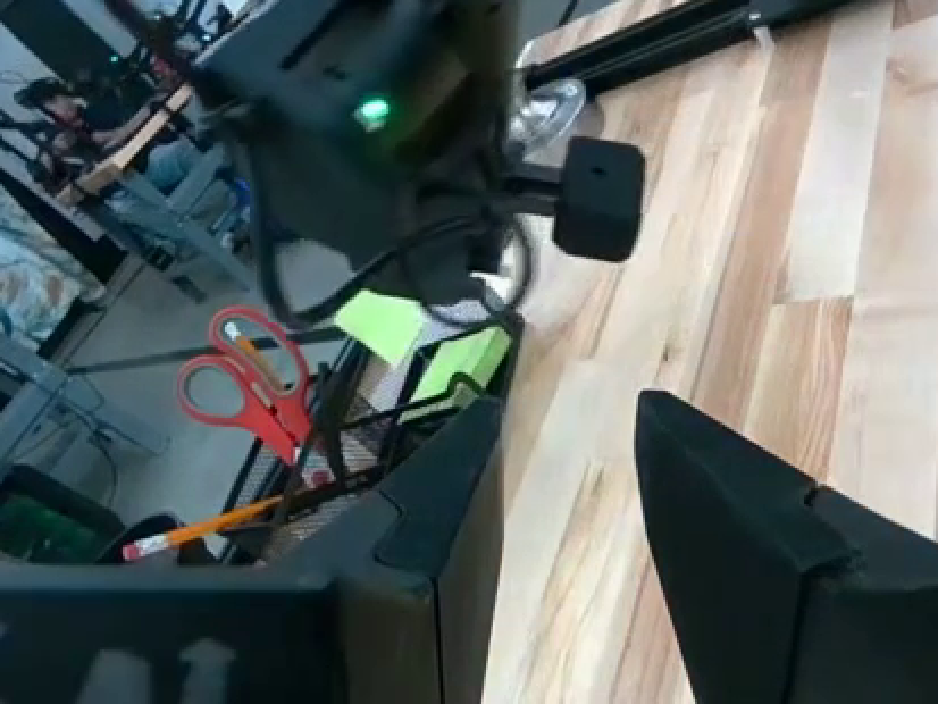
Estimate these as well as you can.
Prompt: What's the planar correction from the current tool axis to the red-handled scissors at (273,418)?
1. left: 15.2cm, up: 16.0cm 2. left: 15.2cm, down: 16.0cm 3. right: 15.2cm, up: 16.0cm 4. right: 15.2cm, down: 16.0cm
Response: 2

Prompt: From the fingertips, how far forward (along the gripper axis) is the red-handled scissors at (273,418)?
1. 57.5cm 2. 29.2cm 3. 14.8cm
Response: 2

